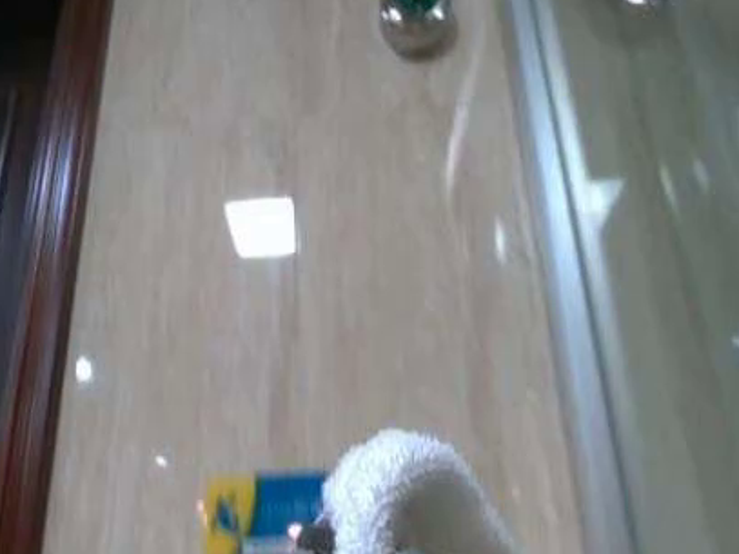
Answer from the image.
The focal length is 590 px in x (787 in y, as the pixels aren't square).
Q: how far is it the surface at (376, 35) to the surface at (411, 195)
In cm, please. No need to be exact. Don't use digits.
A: Fourteen centimetres.
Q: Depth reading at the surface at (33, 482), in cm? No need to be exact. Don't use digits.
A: Forty-three centimetres.
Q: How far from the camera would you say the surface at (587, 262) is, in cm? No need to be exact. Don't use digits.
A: Forty-eight centimetres.
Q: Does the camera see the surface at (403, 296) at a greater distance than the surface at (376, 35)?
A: Nope.
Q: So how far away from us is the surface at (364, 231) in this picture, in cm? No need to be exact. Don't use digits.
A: Fifty-four centimetres.
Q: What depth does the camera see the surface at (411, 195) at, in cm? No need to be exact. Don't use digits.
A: Fifty-five centimetres.
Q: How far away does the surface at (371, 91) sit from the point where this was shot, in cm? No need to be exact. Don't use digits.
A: Fifty-nine centimetres.
